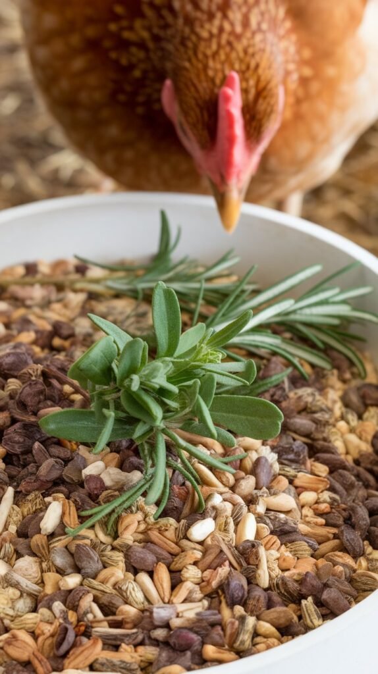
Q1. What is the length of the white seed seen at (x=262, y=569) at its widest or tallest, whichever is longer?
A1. About 1.2 centimetres, I think.

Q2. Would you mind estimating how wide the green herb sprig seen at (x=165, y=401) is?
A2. Approximately 6.1 centimetres.

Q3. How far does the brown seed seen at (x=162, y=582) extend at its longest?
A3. Estimated 1.2 centimetres.

